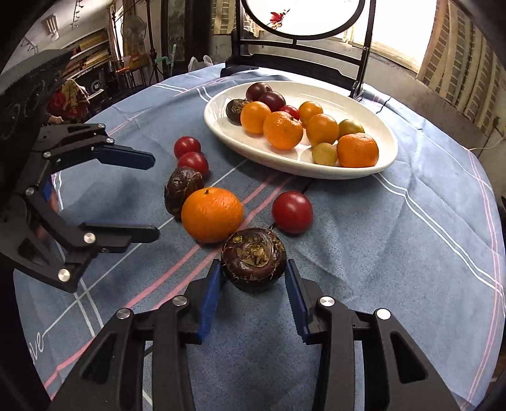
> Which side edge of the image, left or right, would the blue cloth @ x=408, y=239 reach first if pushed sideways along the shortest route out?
right
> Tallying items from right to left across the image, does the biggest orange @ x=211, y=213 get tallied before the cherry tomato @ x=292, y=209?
no
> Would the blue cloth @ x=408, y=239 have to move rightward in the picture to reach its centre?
no
